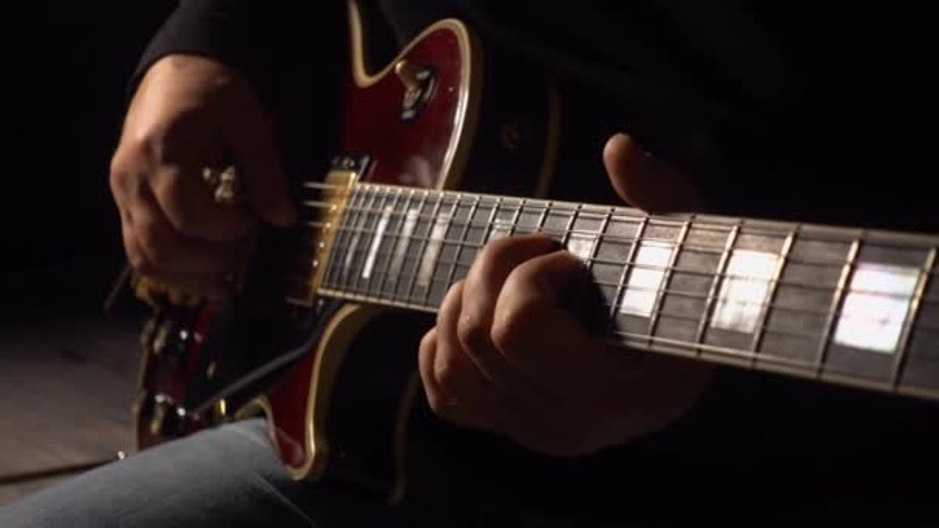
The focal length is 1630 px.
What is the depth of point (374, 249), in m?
0.75
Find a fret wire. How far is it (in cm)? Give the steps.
Position in the image: (911, 318)
Opposite edges: (891, 388), (933, 247)
Apparent size = sqrt((933 - 891)**2 + (388 - 247)**2) = 147 px
Actual size ~ 4.5 cm
Depth = focal length * actual size / apparent size = 1630 * 4.5 / 147 = 49.9 cm
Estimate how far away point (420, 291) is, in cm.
69.7
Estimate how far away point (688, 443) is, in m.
0.69
